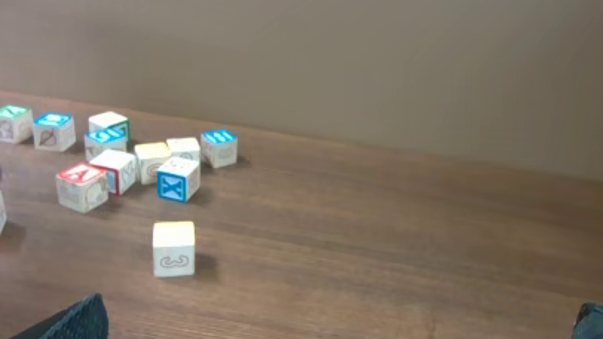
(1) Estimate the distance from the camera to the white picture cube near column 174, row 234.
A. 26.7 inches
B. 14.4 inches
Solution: B. 14.4 inches
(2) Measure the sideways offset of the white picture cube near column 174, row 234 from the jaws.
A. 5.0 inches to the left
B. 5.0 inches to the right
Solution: A. 5.0 inches to the left
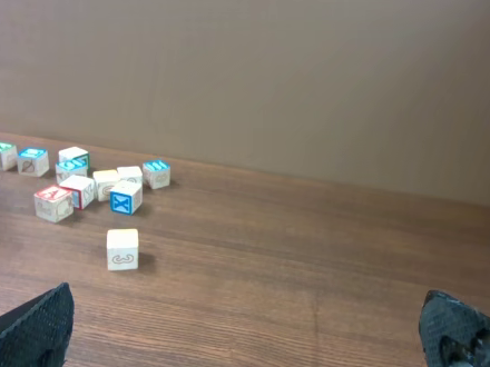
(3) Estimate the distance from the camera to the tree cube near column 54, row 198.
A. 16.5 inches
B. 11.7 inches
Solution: A. 16.5 inches
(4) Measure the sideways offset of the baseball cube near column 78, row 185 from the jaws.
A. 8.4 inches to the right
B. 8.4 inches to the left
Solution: B. 8.4 inches to the left
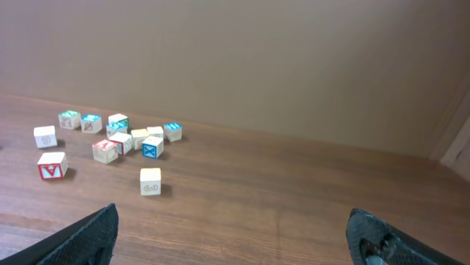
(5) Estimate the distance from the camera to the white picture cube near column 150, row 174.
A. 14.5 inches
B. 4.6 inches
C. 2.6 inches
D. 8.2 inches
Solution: A. 14.5 inches
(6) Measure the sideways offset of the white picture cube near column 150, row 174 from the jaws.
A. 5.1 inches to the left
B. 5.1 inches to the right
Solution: A. 5.1 inches to the left
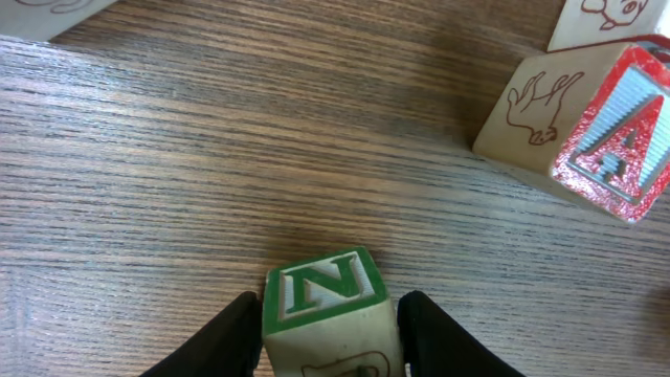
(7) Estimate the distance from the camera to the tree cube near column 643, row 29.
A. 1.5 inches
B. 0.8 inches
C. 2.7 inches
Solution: C. 2.7 inches
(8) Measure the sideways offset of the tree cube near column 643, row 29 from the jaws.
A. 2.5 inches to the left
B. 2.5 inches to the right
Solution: B. 2.5 inches to the right
